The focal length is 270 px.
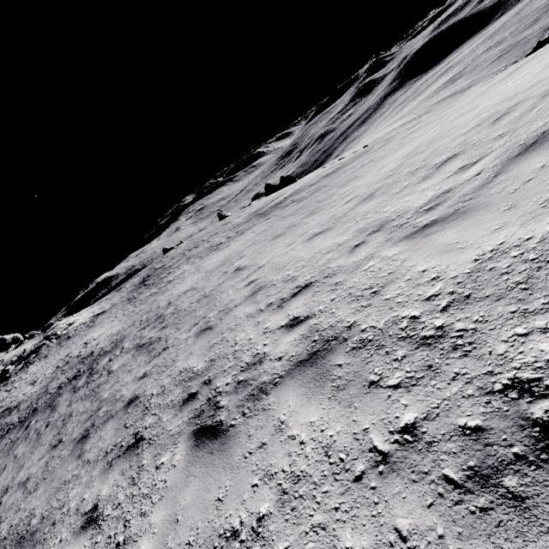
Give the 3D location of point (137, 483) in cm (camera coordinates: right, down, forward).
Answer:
(-192, 292, 384)

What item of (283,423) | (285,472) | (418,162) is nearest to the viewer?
(285,472)

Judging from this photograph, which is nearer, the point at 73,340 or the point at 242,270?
the point at 242,270

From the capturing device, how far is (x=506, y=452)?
1401 millimetres

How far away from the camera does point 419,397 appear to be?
1.95 metres

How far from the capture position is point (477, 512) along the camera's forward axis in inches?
51.6

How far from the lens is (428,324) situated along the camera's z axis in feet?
7.88

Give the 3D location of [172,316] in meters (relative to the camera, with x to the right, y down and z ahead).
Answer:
(-4.55, 1.90, 12.30)

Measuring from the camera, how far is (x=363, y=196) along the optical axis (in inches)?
318

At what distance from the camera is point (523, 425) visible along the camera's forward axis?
144 centimetres

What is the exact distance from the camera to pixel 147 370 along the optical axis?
26.7 ft

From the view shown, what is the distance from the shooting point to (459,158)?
17.9ft

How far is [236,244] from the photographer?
59.5ft

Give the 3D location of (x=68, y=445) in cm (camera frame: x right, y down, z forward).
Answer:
(-569, 472, 757)

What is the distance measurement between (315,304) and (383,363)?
82.0 inches

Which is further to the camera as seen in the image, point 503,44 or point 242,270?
point 503,44

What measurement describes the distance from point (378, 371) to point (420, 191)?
14.3 feet

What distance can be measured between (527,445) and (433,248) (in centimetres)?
241

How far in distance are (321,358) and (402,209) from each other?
361 centimetres

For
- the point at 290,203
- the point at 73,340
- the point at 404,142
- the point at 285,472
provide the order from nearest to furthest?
1. the point at 285,472
2. the point at 404,142
3. the point at 290,203
4. the point at 73,340

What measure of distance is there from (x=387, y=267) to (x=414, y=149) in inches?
267

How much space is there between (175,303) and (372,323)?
13365 mm

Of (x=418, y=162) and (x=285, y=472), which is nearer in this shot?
(x=285, y=472)
